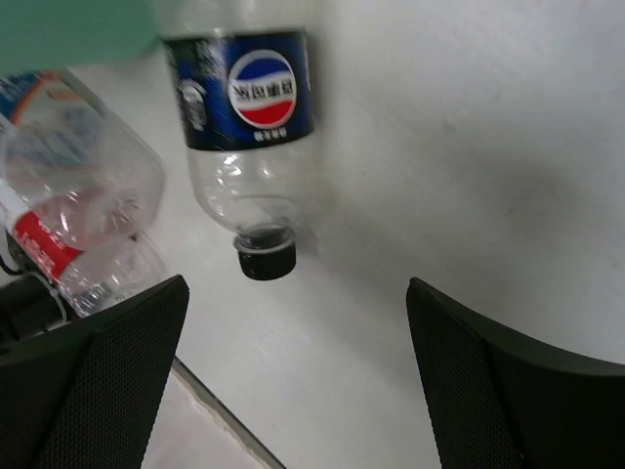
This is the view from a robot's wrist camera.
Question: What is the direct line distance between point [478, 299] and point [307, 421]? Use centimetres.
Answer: 17.6 centimetres

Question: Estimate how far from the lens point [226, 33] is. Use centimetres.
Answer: 13.2 centimetres

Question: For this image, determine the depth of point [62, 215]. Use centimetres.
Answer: 23.3 centimetres

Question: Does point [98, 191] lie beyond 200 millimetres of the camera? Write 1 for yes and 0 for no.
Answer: 1

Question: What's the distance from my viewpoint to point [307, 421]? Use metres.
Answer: 0.287 metres

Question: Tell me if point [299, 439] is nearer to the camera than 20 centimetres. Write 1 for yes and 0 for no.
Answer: 0

